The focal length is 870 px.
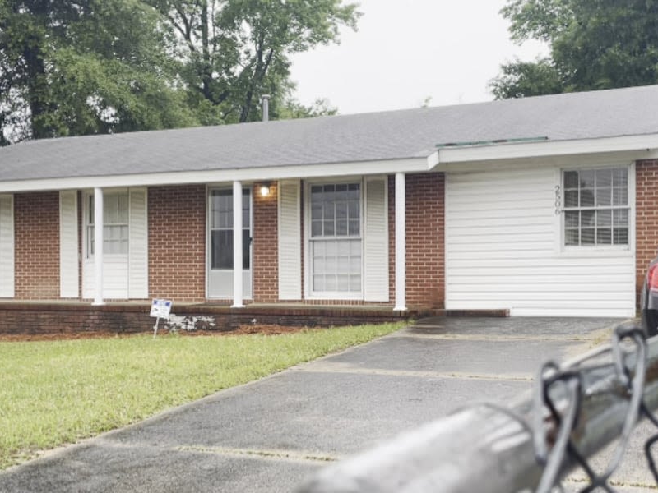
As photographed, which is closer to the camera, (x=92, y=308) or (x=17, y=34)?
(x=92, y=308)

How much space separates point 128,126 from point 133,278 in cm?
1475

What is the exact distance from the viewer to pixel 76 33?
30.5 meters

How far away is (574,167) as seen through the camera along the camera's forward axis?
45.0 feet

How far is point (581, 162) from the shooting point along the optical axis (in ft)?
44.7

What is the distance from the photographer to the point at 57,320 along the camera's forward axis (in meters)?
16.2

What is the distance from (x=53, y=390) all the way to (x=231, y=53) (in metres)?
32.5

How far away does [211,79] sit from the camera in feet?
129

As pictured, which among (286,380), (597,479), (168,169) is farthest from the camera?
(168,169)

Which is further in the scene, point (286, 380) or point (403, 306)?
point (403, 306)

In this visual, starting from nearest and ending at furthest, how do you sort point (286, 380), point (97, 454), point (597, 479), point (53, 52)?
point (597, 479) < point (97, 454) < point (286, 380) < point (53, 52)

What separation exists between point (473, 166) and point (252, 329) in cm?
449

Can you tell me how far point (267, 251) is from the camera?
1615 cm

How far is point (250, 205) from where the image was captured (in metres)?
16.4

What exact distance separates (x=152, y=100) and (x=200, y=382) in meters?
24.2

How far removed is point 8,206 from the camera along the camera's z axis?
18.3 meters

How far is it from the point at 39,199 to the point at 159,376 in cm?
1069

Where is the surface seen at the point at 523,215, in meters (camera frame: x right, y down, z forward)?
(3.14, -0.50, 14.14)

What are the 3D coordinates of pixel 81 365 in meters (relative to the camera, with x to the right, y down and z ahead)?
(-2.74, 1.32, 9.57)

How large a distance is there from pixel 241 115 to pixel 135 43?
8362mm

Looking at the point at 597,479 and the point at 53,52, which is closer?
the point at 597,479

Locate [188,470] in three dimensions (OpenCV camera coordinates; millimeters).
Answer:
(-822, 1314, 5075)

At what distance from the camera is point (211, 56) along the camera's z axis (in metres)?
38.9
